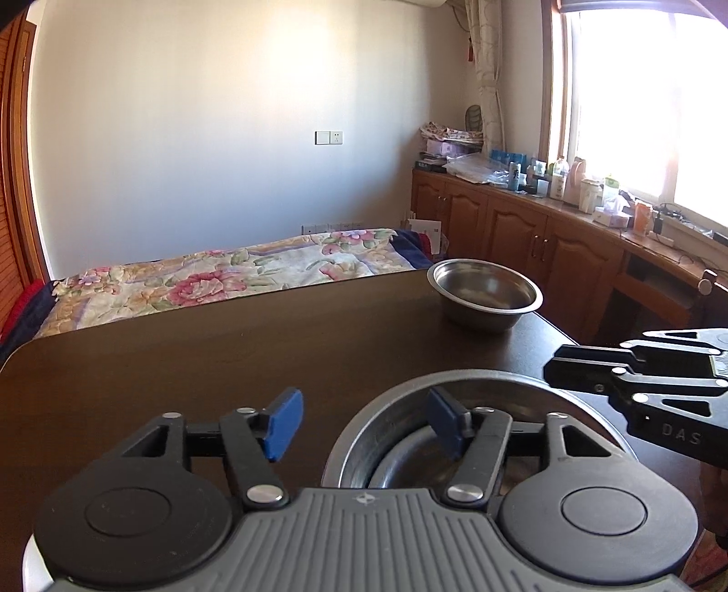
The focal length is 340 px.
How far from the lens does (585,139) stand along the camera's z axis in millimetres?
1343

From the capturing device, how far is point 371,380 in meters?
0.270

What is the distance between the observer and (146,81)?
1200mm

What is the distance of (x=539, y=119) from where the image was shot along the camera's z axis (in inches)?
56.76

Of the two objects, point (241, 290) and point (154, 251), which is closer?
point (241, 290)

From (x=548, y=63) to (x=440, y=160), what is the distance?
3.005 ft

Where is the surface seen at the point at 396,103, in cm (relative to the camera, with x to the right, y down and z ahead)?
(17.7, -133.0, 181.8)

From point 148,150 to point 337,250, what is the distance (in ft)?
4.249

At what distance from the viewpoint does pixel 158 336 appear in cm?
30.2

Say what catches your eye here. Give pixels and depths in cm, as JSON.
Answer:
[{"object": "flowered quilt", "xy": [219, 282], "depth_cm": 99.5}, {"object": "large stainless-steel bowl", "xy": [496, 388], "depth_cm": 19.4}, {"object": "smaller round steel bowl", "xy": [485, 294], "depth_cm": 38.4}, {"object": "dark brown wooden table", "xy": [227, 364], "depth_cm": 27.6}]

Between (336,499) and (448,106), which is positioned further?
(448,106)

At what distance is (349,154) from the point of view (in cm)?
188.6

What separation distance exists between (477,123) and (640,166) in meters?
1.114

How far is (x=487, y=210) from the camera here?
1.525 m

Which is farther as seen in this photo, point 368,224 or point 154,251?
point 368,224

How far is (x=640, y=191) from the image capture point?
1.102 metres

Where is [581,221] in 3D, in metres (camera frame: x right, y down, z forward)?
(0.798, -0.354, 1.045)

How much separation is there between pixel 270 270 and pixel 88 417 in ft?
3.040
